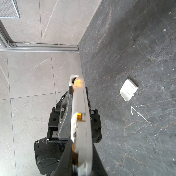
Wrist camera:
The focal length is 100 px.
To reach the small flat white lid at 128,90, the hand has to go right.
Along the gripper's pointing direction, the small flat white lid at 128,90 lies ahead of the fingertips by 19.4 cm.
